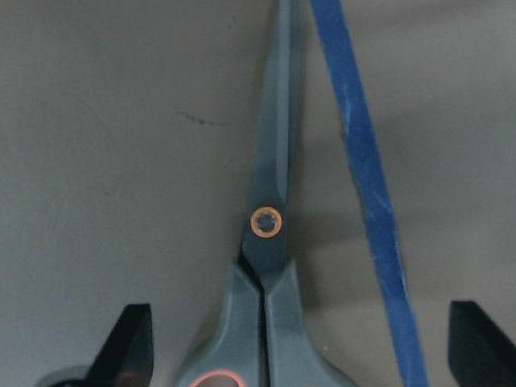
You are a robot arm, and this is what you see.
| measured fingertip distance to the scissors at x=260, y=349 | 3 cm |
